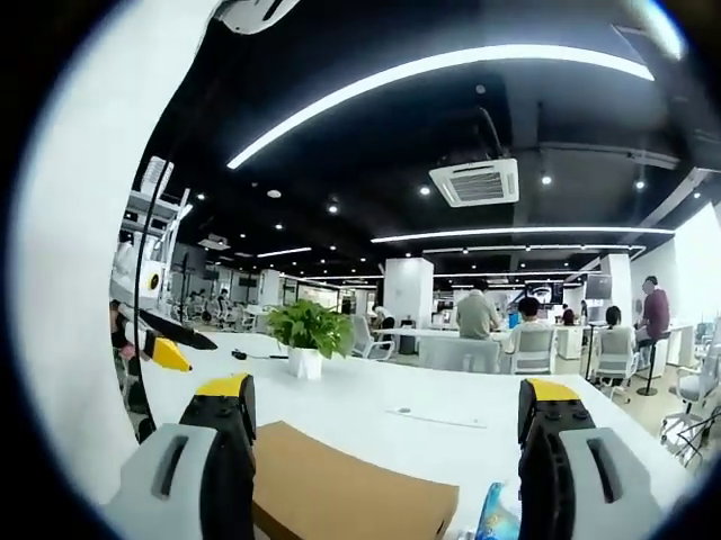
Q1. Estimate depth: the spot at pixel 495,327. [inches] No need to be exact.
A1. 108

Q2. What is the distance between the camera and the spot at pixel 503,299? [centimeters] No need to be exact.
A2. 552

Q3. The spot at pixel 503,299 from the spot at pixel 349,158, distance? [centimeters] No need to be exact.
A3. 498

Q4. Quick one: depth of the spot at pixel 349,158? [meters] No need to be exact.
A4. 2.72

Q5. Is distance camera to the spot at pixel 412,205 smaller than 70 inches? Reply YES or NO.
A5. NO

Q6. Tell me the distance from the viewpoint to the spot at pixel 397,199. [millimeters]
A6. 3590

